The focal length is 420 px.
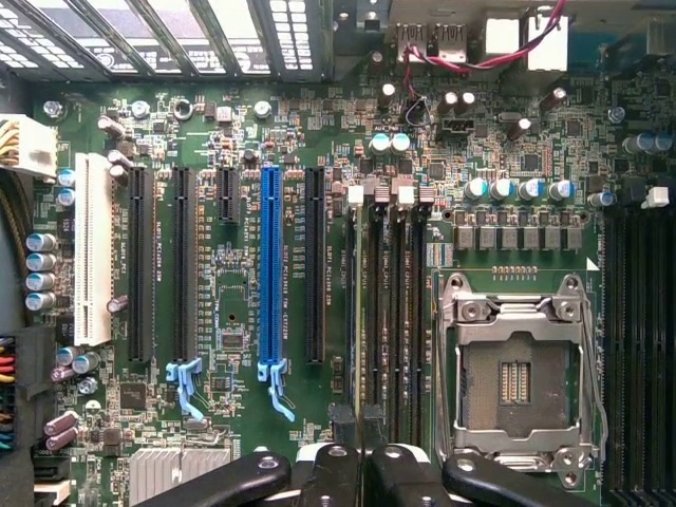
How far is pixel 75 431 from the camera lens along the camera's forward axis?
0.651ft

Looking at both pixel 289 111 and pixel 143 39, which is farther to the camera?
pixel 289 111

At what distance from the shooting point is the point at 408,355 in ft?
0.655

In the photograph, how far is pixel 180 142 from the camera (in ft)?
0.659

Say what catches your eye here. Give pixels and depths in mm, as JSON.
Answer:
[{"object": "motherboard", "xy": [231, 138], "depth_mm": 201}, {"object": "empty processor socket", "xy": [519, 370], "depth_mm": 199}]

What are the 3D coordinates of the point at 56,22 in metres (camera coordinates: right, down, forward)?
(-0.105, -0.088, 0.154)

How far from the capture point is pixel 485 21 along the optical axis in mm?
175

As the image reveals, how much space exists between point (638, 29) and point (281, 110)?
165 millimetres

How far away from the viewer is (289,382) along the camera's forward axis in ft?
0.659

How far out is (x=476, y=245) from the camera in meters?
0.200

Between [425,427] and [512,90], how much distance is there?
0.550ft

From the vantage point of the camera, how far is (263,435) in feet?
0.658

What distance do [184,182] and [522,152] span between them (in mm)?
163

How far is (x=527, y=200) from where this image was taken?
0.663ft

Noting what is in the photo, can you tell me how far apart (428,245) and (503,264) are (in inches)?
1.49

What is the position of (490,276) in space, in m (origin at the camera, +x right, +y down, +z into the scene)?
(0.075, 0.009, 0.202)

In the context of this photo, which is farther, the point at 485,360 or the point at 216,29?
the point at 485,360
